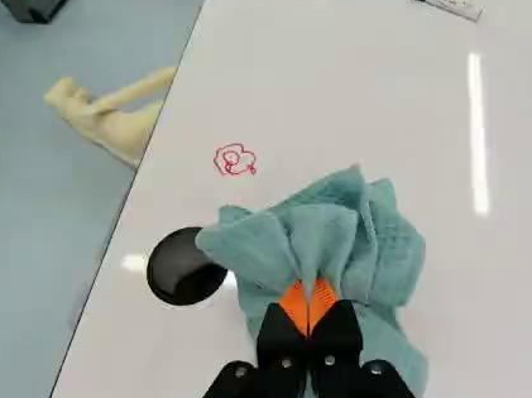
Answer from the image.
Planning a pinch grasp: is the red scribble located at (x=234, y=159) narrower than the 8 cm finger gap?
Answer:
Yes.
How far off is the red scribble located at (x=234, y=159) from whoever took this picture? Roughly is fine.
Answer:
The camera is 38 cm from the red scribble located at (x=234, y=159).
